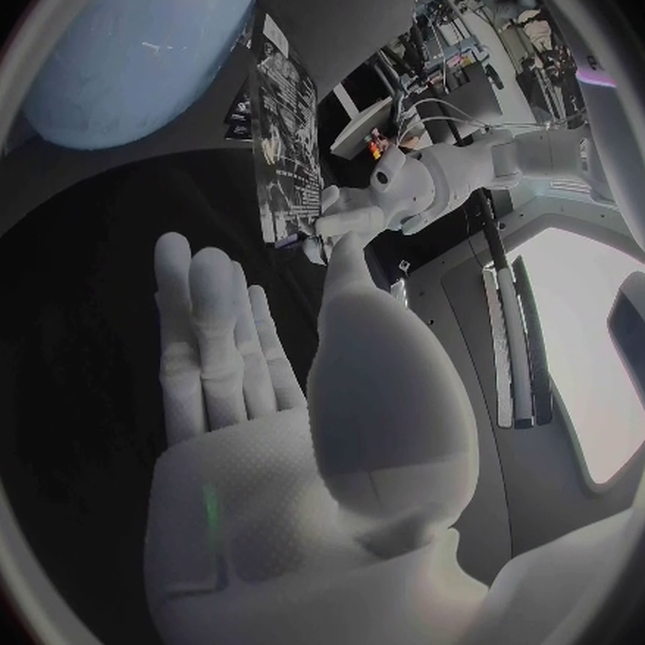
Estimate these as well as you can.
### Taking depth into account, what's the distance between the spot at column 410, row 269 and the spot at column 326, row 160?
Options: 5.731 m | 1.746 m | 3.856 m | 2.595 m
1.746 m

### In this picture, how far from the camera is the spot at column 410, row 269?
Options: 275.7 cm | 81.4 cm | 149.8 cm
275.7 cm

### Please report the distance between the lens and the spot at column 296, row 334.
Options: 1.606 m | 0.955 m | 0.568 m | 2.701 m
0.955 m

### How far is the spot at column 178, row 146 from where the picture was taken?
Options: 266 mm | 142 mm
266 mm

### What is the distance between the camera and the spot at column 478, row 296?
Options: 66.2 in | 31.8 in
66.2 in

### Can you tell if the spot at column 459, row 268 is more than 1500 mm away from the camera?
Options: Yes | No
Yes

